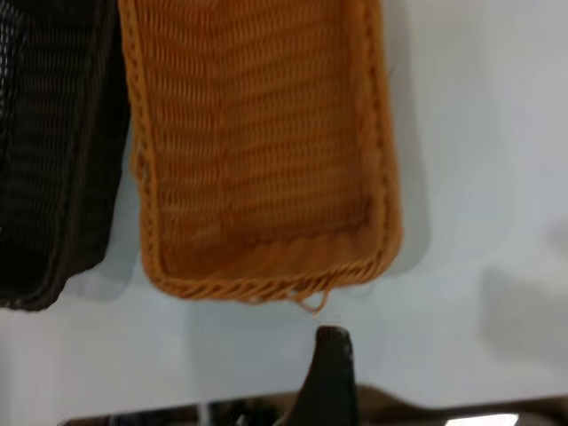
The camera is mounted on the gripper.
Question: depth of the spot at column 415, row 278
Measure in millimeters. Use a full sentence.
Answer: Looking through the camera, the spot at column 415, row 278 is about 413 mm away.

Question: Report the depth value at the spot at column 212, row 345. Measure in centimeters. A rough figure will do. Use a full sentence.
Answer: The camera is separated from the spot at column 212, row 345 by 48 cm.

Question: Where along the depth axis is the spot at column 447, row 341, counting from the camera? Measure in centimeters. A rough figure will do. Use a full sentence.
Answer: The camera is separated from the spot at column 447, row 341 by 40 cm.

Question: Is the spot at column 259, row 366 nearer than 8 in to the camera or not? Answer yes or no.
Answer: no

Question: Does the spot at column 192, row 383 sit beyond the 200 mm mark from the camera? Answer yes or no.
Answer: yes

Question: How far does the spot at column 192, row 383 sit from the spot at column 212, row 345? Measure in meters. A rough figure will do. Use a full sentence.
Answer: Going straight from the spot at column 212, row 345 to the spot at column 192, row 383 covers 0.04 m.

